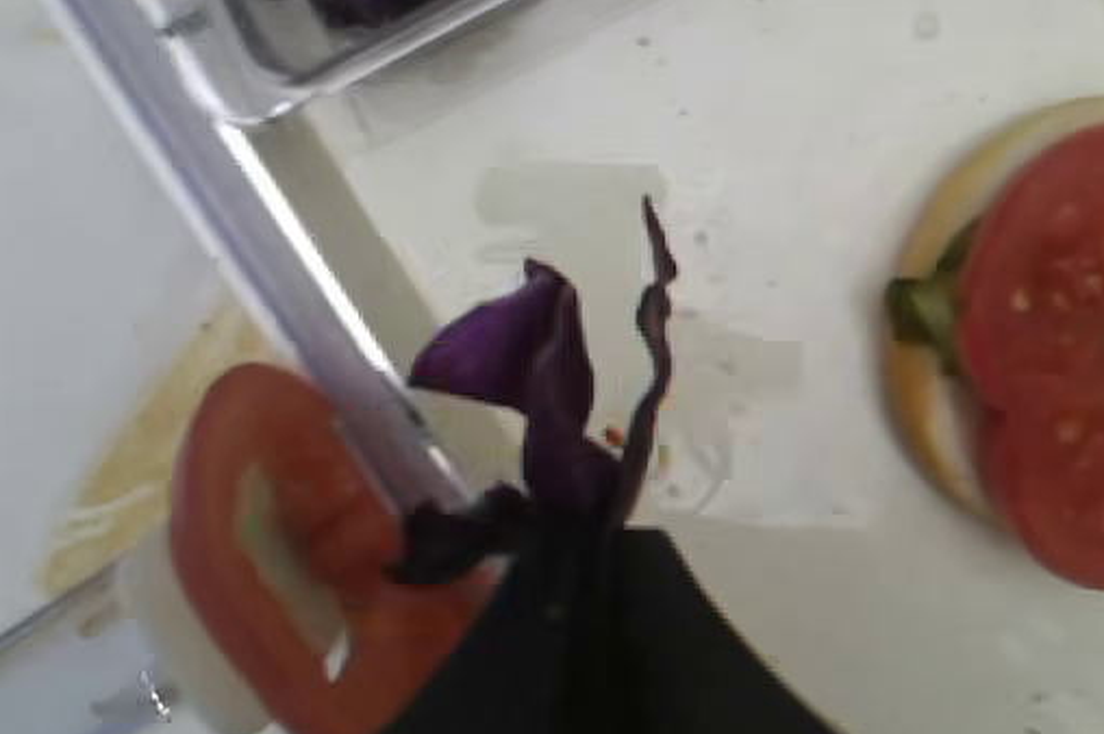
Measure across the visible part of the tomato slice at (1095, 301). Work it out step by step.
Actual span ≈ 5.0 cm
Endpoints: (1095, 127), (1095, 398)
Span in pixels = 398 − 127 = 271 px
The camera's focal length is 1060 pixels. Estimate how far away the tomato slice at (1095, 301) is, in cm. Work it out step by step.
Depth = focal length × actual span / span in pixels = 1060 × 5.0 / 271 = 19.6 cm
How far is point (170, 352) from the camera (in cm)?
22.8
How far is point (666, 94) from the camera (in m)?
0.219
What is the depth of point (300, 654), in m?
0.180
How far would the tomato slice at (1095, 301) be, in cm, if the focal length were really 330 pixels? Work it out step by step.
Depth = focal length × actual span / span in pixels = 330 × 5.0 / 271 = 6.1 cm
